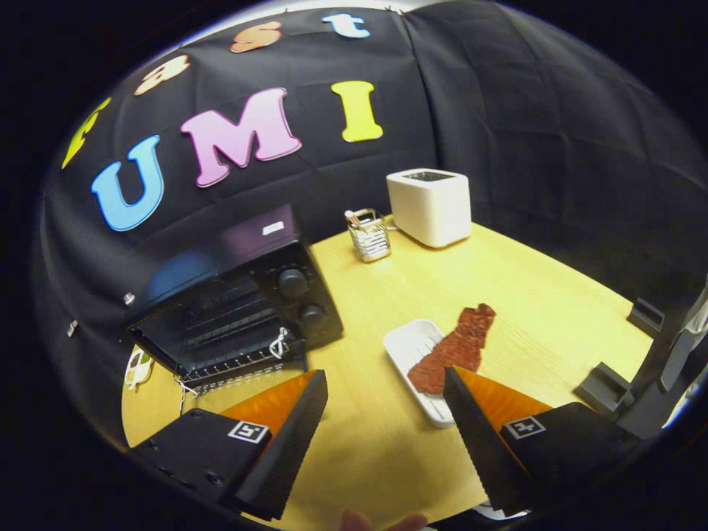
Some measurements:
From the viewpoint of this photo, the white tray near (x=408, y=346) is 11.3 inches away.
In camera coordinates, the white toaster near (x=430, y=206) has a depth of 17.2 inches.
The wooden table near (x=552, y=295) appears at a camera distance of 11.7 inches.
From the lens, the point at (x=508, y=153) is about 24.1 inches away.
Seen from the camera, the point at (x=548, y=313) lies at a depth of 10.7 inches.
Going straight from the white tray near (x=408, y=346) to the point at (x=572, y=363) covers 9.2 inches.
From the point at (x=548, y=313) to the wooden table near (x=552, y=295) it is 2.0 inches.
The point at (x=474, y=380) and the white toaster near (x=430, y=206) are 15.6 inches apart.
